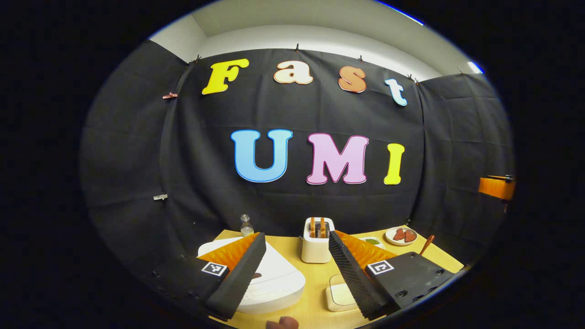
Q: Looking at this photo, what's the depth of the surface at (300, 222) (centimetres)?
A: 79.9 cm
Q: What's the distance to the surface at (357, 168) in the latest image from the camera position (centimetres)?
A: 77.5 cm
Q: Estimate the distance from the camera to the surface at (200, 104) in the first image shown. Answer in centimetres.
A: 69.9 cm
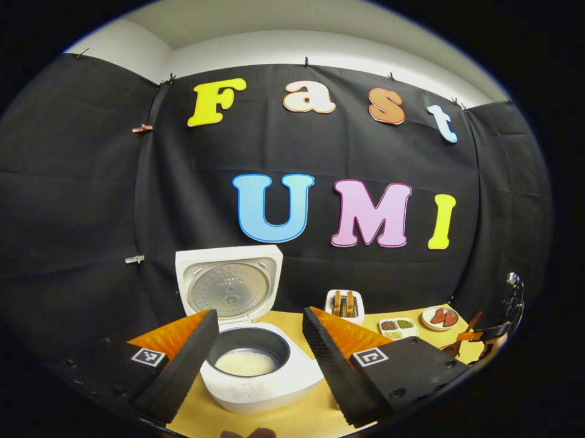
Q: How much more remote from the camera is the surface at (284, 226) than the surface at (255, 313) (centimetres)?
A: 32.6 cm
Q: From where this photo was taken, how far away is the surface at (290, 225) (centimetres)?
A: 79.0 cm
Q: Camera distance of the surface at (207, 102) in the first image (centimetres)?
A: 70.5 cm
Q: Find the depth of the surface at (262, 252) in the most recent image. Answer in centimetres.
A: 41.6 cm
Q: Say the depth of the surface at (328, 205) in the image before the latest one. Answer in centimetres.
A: 79.2 cm
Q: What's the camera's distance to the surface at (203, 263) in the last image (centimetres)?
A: 34.9 cm
